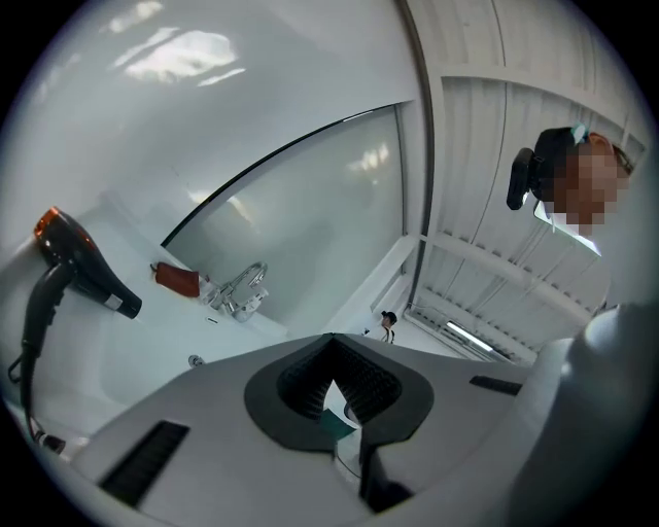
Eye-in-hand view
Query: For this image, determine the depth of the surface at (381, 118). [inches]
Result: Close to 39.8 inches.
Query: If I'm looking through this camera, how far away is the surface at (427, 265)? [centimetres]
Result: Depth: 279.1 centimetres.
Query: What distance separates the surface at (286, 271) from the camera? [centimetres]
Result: The camera is 102.0 centimetres from the surface at (286, 271).
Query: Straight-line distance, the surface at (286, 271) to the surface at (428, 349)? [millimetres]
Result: Just about 4878 millimetres.
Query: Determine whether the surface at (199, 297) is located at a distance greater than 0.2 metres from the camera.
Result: yes
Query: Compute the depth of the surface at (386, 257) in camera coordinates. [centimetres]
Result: The depth is 222.1 centimetres.
